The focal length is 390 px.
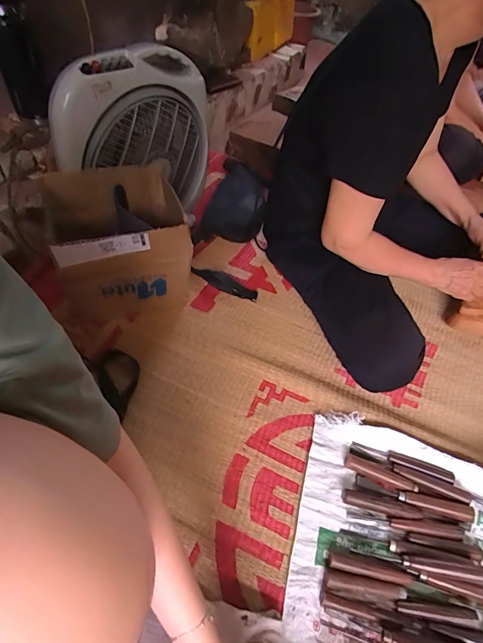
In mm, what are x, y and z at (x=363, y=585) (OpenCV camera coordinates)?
(165, 356, 528)

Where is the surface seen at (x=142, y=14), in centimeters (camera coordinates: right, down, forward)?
(-31.0, -96.0, 122.6)

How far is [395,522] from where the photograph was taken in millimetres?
590

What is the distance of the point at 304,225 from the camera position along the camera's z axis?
0.775m

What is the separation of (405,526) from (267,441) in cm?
24.0

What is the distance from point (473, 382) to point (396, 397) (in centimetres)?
17.9

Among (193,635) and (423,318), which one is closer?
(193,635)

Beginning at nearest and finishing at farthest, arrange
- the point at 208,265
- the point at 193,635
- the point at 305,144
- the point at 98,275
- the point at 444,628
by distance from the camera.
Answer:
the point at 193,635 < the point at 444,628 < the point at 98,275 < the point at 305,144 < the point at 208,265

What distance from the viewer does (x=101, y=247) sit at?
0.637 m

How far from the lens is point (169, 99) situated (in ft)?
2.492

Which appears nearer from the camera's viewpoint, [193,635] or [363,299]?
[193,635]

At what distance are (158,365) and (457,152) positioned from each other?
1022 millimetres

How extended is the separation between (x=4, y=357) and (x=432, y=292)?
0.952m

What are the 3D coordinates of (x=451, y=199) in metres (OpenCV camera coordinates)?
(0.465, -0.271, 0.866)

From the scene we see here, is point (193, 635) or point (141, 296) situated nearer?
point (193, 635)

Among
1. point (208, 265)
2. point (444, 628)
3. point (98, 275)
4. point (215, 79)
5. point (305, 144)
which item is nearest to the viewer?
point (444, 628)

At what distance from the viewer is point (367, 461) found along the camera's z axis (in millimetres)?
644

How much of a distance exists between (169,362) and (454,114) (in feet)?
3.368

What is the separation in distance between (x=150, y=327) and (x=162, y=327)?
25mm

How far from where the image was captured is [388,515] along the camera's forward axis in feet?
1.952

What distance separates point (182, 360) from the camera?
2.499 ft

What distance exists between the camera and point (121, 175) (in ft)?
2.456

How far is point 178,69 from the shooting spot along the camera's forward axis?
749 mm
